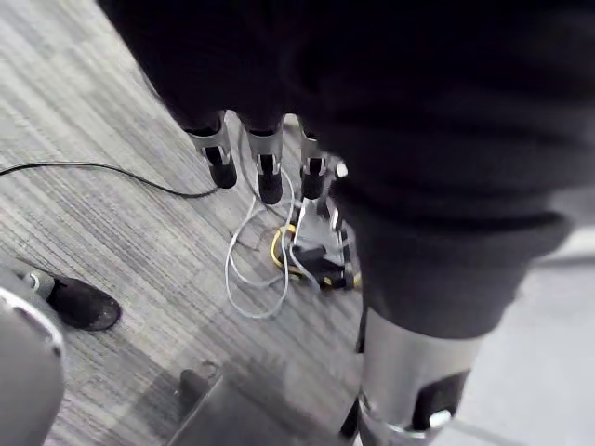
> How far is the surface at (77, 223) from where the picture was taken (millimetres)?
481
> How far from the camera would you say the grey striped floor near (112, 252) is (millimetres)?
500
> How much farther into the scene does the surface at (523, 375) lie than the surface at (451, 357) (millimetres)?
458
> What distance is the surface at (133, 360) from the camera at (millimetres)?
494
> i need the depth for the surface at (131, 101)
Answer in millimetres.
549
